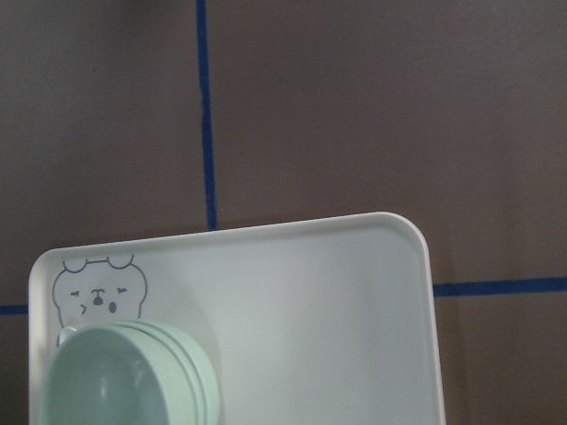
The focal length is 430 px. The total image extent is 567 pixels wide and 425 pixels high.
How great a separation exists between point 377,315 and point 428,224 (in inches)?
3.08

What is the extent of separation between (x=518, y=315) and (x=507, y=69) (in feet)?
0.584

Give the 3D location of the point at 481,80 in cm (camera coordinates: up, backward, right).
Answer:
(9.9, -31.6, 14.8)

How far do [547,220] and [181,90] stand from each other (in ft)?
1.055

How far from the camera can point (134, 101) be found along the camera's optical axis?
1.365ft

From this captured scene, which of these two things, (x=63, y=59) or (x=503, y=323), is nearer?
(x=503, y=323)

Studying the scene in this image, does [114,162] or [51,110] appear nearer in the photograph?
[114,162]

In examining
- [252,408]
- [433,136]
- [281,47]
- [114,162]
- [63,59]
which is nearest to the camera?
[433,136]

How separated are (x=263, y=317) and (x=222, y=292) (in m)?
0.043

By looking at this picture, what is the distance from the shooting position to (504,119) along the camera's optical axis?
1.014ft

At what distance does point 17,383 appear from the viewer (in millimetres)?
432

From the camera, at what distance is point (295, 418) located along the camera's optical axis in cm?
33.6

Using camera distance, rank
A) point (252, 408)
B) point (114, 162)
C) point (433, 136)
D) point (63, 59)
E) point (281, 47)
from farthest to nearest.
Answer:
1. point (63, 59)
2. point (114, 162)
3. point (281, 47)
4. point (252, 408)
5. point (433, 136)

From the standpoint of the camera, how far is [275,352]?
0.346 m

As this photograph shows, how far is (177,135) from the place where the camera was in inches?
15.64

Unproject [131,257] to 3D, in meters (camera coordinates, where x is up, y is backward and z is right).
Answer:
(-0.042, -0.399, -0.143)

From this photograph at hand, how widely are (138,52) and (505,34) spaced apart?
0.326 metres

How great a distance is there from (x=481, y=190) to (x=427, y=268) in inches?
2.71

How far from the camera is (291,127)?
14.24 inches

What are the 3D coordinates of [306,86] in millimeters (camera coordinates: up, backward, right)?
(107, -360, 20)

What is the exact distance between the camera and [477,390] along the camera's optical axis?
0.981 feet

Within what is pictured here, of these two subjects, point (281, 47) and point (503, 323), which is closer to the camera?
point (503, 323)

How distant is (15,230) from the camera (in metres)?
0.452
